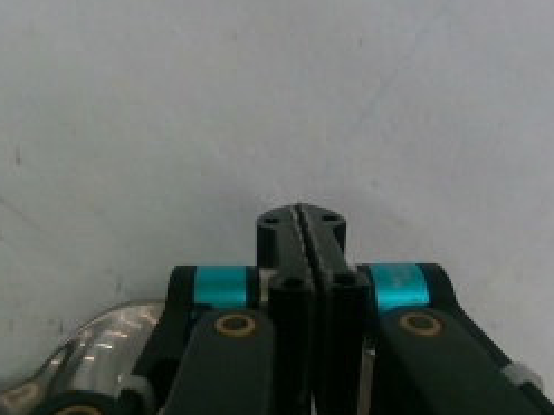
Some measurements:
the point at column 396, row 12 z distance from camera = 12.9 centimetres
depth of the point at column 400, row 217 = 13.5 centimetres
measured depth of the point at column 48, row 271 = 12.6 centimetres
